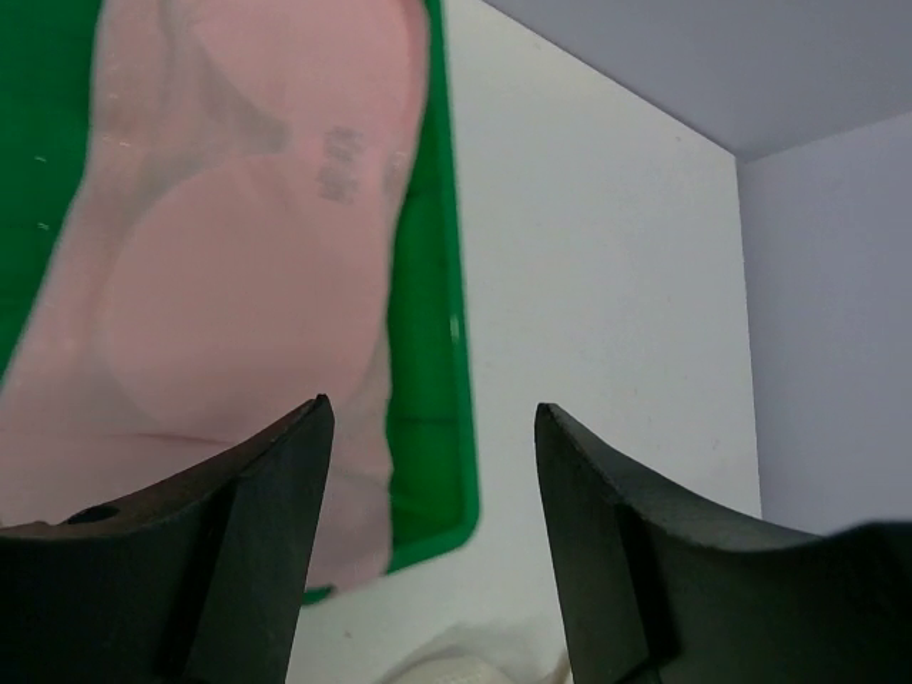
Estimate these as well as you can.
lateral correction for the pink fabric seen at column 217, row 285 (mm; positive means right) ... -96
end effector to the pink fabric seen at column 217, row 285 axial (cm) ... 8.7
